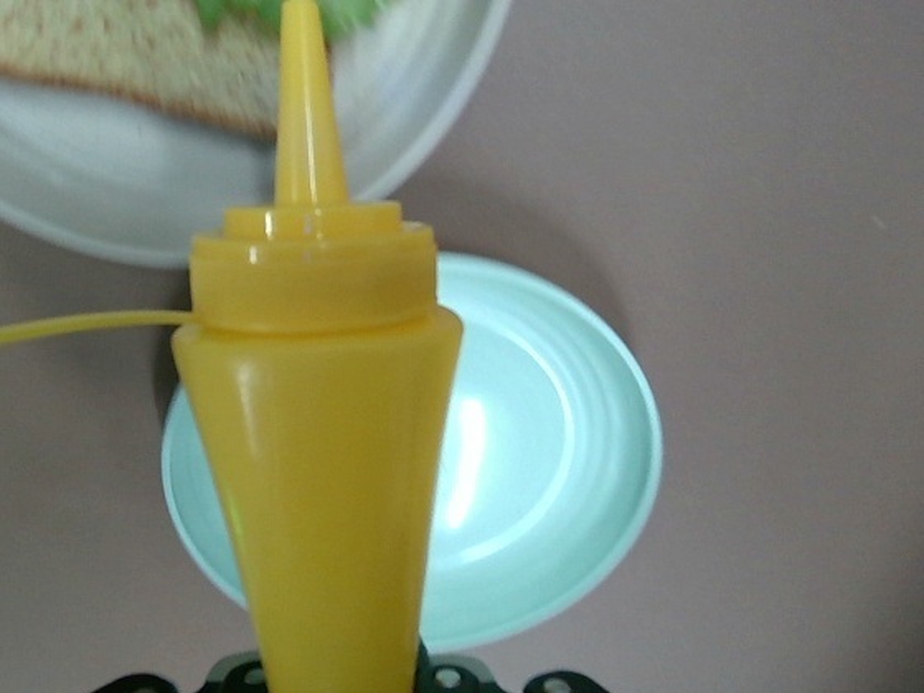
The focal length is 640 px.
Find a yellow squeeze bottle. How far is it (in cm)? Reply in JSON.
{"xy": [317, 355], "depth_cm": 8.4}
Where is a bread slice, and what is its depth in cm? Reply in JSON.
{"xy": [141, 50], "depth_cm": 17.7}
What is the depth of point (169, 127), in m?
0.201
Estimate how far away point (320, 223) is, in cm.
8.7
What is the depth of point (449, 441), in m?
0.275
